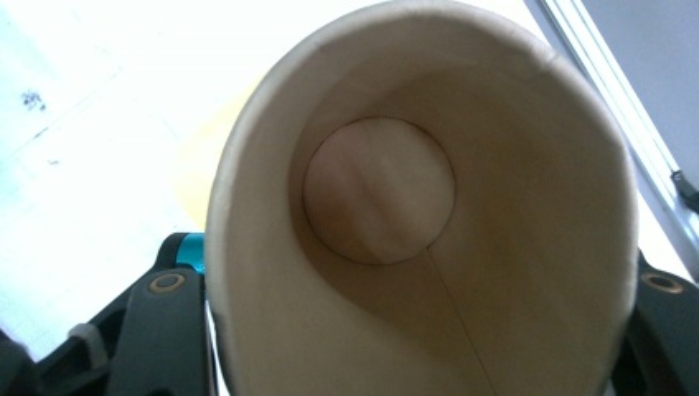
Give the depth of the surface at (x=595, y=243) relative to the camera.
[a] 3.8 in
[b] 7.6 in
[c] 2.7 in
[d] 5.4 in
[c] 2.7 in
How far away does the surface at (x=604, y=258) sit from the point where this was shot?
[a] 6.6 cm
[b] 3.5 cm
[a] 6.6 cm
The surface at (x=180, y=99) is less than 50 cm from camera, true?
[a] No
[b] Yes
[b] Yes
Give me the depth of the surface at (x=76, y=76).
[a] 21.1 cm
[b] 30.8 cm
[b] 30.8 cm
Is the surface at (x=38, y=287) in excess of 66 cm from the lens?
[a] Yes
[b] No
[b] No
